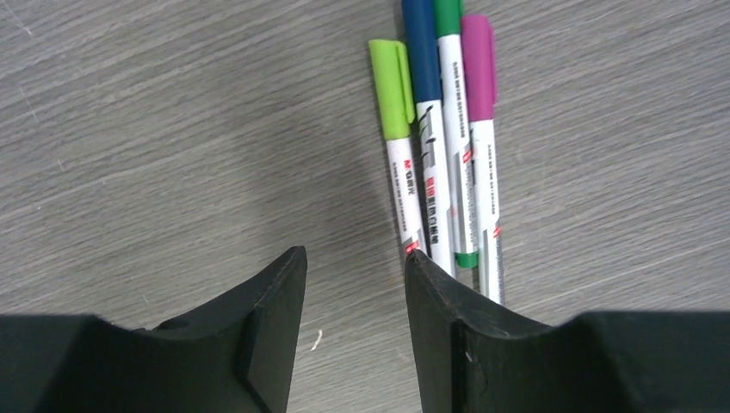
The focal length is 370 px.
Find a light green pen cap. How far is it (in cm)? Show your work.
Location: (388, 58)
Edges: (386, 39), (401, 138)
Size in pixels = √((401 - 386)² + (138 - 39)²) = 100 px
True size ≈ 4.0 cm
Distance = focal length × true size / size in pixels = 370 × 4.0 / 100 = 14.8 cm
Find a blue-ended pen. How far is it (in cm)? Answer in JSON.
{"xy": [419, 17], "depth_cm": 14.8}
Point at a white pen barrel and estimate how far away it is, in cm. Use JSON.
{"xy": [399, 146], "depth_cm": 15.9}
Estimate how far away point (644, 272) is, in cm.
17.8
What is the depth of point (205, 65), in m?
0.159
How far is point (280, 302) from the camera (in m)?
0.099
